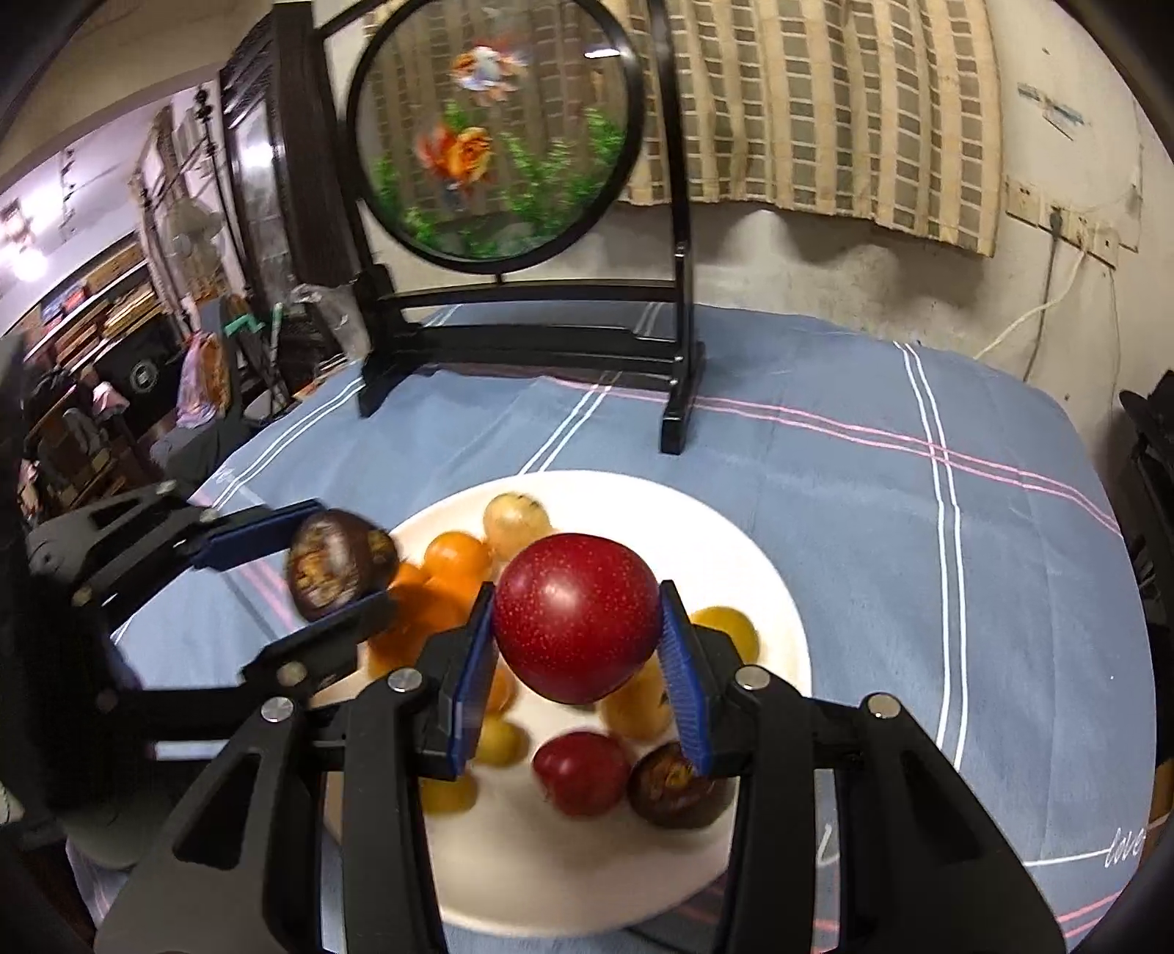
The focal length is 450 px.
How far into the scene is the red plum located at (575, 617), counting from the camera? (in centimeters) About 9.1 cm from the camera.
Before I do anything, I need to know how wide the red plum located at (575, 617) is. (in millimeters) Around 40 mm across.
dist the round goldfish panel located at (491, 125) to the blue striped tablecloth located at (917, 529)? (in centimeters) Around 43.4 cm.
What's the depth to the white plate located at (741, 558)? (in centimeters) 22.1 cm from the camera.
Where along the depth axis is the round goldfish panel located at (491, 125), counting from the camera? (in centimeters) Estimated at 27.9 cm.
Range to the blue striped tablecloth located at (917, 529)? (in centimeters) Around 22.9 cm.
